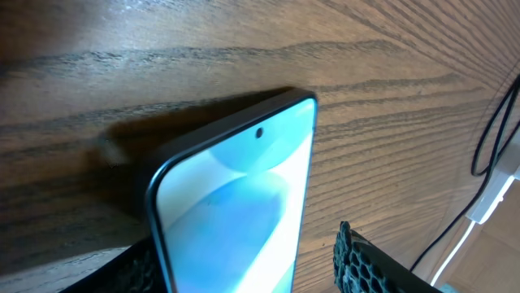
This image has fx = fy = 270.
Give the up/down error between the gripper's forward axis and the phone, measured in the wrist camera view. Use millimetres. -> up: 28 mm
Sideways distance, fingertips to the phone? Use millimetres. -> left: 10 mm
